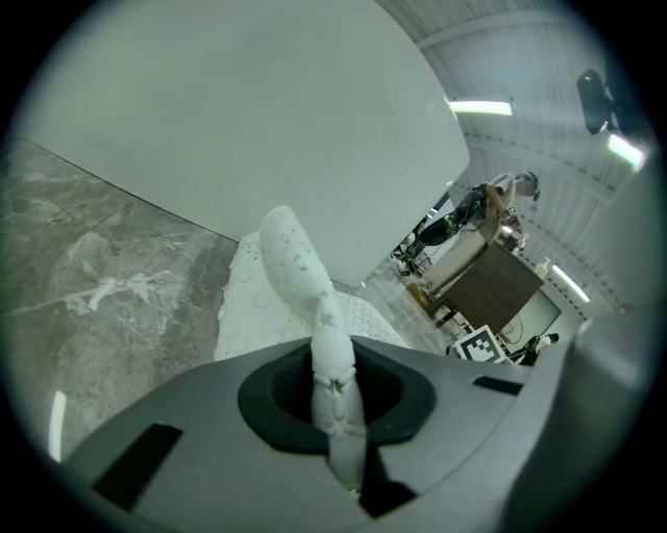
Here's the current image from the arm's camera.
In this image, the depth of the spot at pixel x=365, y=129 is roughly 22.6 centimetres.
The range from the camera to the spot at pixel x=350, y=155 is 25.0 centimetres.
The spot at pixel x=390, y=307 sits 60.9 centimetres from the camera.
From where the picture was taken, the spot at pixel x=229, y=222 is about 25.3 centimetres away.
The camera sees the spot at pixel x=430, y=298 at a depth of 109.4 centimetres.
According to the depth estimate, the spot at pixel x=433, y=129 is 25.1 centimetres from the camera.
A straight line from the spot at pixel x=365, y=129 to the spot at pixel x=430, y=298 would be 123.7 centimetres long.
